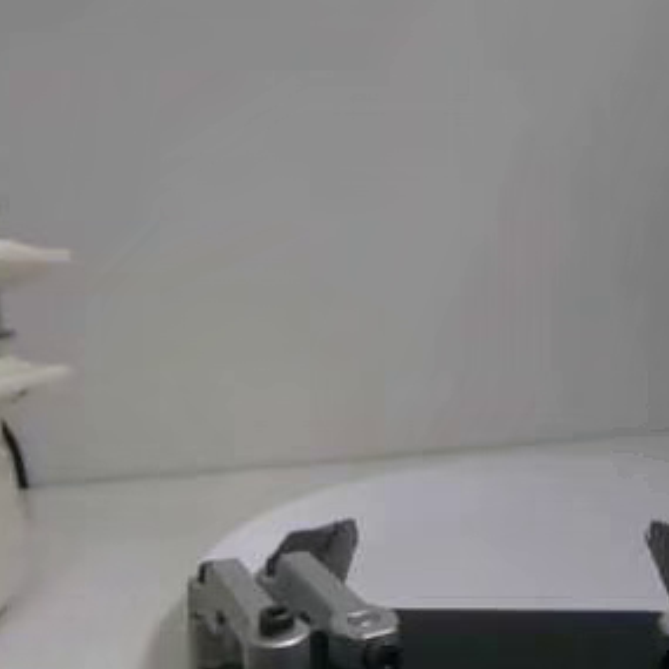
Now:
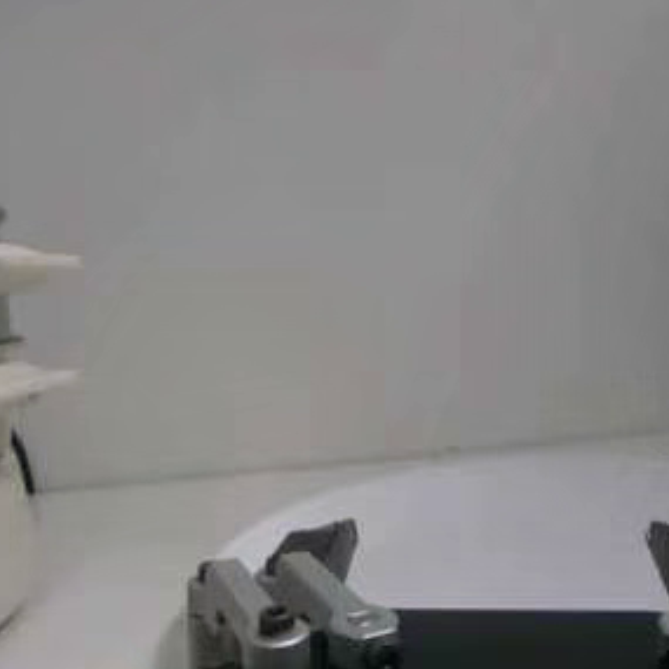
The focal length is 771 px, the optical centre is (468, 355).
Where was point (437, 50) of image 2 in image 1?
[434, 48]
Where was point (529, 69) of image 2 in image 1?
[525, 67]
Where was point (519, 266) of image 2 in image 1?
[515, 265]
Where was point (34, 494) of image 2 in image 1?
[26, 489]
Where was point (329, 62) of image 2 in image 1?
[325, 58]
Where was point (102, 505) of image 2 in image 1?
[93, 502]
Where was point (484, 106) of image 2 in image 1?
[480, 104]
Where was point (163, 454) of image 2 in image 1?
[155, 450]
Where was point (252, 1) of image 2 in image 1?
out of view
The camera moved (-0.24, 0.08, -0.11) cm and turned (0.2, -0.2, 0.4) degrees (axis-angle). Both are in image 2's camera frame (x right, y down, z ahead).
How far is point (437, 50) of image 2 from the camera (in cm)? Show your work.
Match in image 1: (434, 48)
Lens distortion: small
Without the rotation = (434, 48) rotated by (-0.2, 0.2, -0.4) degrees = (435, 51)
Shift in x = 435 - 437 = -2 px, too small to triangulate
Estimated depth ≈ 68.7 cm
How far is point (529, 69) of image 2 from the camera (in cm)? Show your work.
Match in image 1: (525, 67)
Lens distortion: small
Without the rotation = (525, 67) rotated by (-0.2, 0.2, -0.4) degrees = (526, 70)
Shift in x = 526 - 529 = -3 px, too small to triangulate
Estimated depth ≈ 70.1 cm
